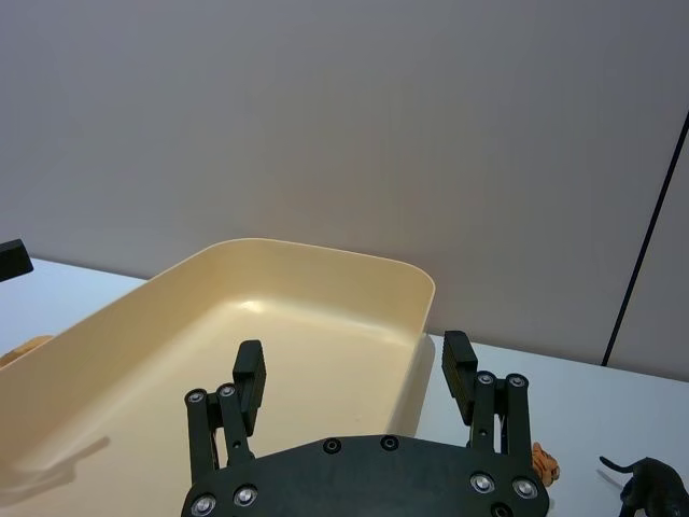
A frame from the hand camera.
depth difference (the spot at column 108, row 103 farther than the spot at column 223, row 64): 6.0 cm
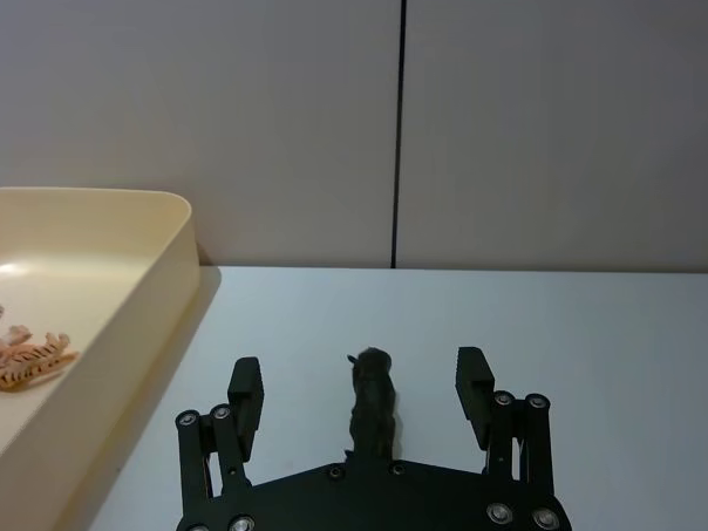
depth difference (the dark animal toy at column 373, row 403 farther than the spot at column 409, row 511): 16.1 cm
